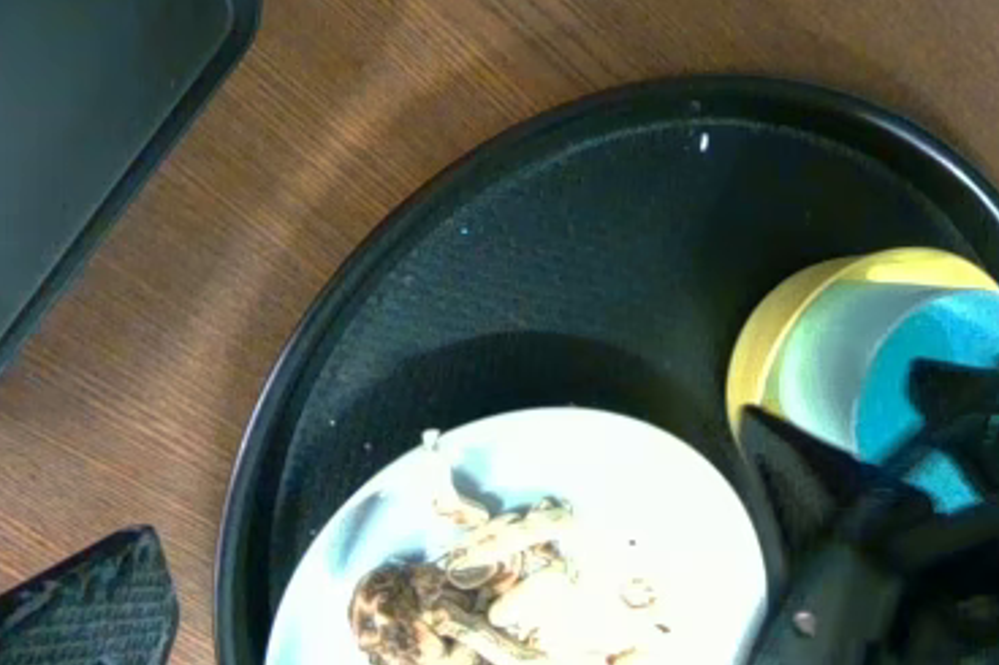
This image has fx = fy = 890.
Q: With pixel x increasing to the right, is the yellow bowl near (910, 267)'s x-coordinate minus the image centre's x negative or positive?
A: positive
Q: Which way should a virtual pan shift the view, left or right, so that the yellow bowl near (910, 267) drifts toward the centre?
A: right
